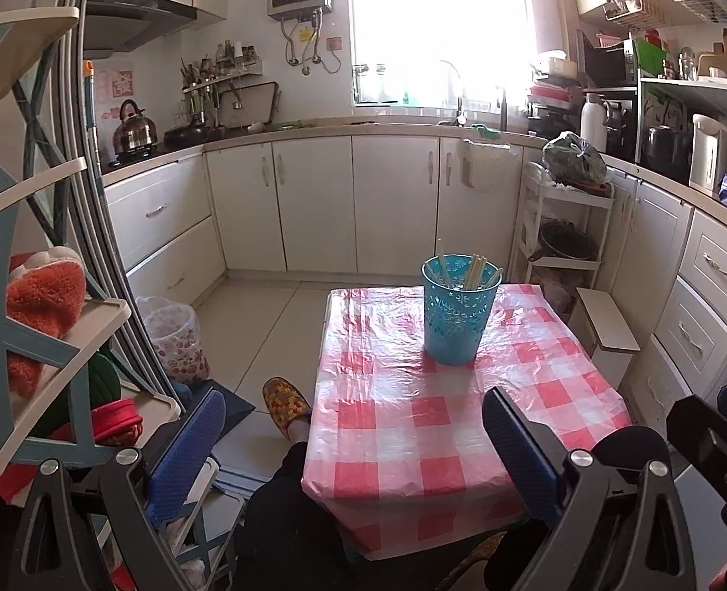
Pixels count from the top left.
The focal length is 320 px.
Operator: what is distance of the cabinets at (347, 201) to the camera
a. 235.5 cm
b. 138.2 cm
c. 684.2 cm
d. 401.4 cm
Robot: b
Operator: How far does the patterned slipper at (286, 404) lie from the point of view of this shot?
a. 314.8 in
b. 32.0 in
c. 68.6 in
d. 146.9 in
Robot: b
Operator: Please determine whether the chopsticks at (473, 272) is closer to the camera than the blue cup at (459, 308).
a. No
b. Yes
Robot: a
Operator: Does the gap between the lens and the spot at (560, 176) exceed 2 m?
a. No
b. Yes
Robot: a
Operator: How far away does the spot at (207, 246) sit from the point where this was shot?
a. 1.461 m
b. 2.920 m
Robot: a
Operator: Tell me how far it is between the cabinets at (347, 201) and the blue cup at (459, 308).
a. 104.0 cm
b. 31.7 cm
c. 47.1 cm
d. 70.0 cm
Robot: a
